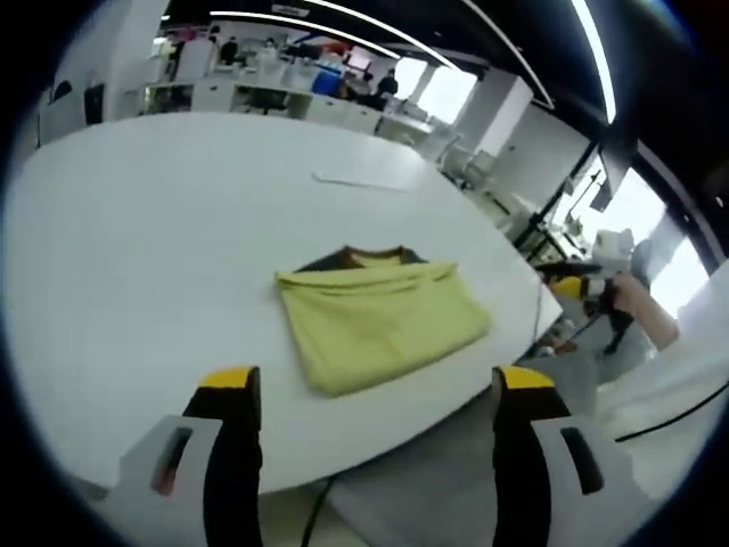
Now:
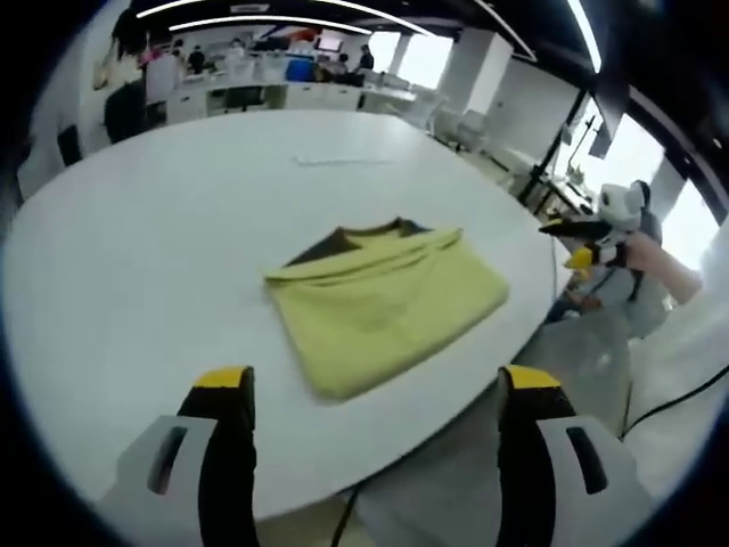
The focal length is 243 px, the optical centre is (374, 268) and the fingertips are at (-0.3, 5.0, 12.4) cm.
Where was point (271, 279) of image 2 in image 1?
[282, 280]
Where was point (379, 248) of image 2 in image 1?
[381, 271]
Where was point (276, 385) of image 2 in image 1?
[276, 376]
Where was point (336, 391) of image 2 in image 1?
[329, 388]
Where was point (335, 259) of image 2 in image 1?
[340, 273]
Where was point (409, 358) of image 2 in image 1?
[397, 369]
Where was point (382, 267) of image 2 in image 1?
[381, 287]
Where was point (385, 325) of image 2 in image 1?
[379, 338]
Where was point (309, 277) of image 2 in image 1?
[316, 285]
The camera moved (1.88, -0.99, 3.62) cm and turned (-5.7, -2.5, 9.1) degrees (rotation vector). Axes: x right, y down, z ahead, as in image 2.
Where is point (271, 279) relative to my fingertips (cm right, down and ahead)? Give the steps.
Match in image 1: (282, 280)
Lens distortion: too large to triangulate
Depth by eye: about 27.3 cm
Right of the camera: about -12.4 cm
Down from the camera: about 1.3 cm
Offset = (right, down, depth) - fingertips = (-12.4, 1.3, 27.3) - (-0.3, 5.0, 12.4) = (-12.1, -3.7, 14.9) cm
Between the fingers? no
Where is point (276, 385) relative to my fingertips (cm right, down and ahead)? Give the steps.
Match in image 1: (276, 376)
Lens distortion: too large to triangulate
Depth by eye: about 21.1 cm
Right of the camera: about -10.0 cm
Down from the camera: about 11.9 cm
Offset = (right, down, depth) - fingertips = (-10.0, 11.9, 21.1) - (-0.3, 5.0, 12.4) = (-9.7, 6.9, 8.7) cm
Between the fingers? no
